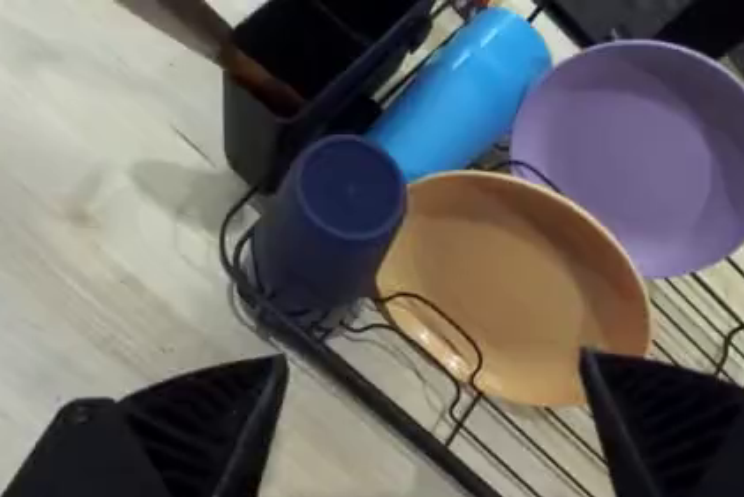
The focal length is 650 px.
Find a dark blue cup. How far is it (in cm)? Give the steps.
Position in the image: (329, 223)
Edges: (274, 194), (380, 261)
Span in the image = sqrt((380 - 274)**2 + (261 - 194)**2) = 125 px
Actual span ~ 5.8 cm
Distance from the camera = focal length * actual span / span in the image = 650 * 5.8 / 125 = 30.2 cm
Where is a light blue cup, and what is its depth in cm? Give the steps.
Position in the image: (449, 115)
Edges: (430, 62), (500, 137)
Span in the image = sqrt((500 - 430)**2 + (137 - 62)**2) = 103 px
Actual span ~ 6.7 cm
Distance from the camera = focal length * actual span / span in the image = 650 * 6.7 / 103 = 42.3 cm
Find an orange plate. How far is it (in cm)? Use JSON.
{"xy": [501, 250], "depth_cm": 37.9}
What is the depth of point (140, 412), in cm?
14.8
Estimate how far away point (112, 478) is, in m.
0.126
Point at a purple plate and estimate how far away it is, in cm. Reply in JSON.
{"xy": [642, 129], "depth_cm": 43.3}
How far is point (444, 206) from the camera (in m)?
0.370
